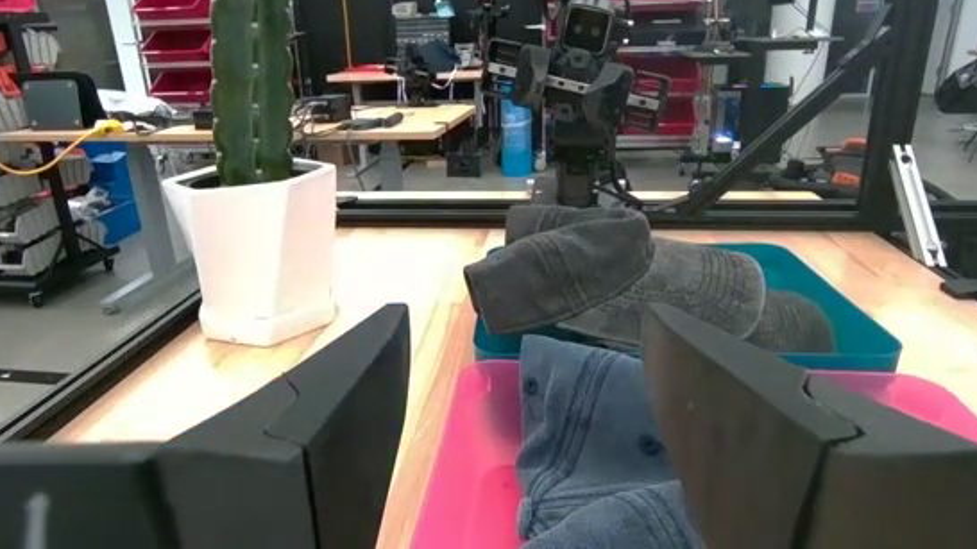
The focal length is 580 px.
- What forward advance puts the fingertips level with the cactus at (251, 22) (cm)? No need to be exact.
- 38 centimetres
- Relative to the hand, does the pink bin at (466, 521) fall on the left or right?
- left
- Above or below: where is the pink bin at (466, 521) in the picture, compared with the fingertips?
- below
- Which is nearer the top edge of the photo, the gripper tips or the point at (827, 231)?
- the point at (827, 231)
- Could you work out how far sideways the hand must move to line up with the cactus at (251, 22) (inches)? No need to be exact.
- left 7 inches
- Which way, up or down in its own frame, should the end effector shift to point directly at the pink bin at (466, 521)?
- down
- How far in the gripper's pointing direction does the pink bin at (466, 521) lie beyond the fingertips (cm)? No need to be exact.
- 15 centimetres
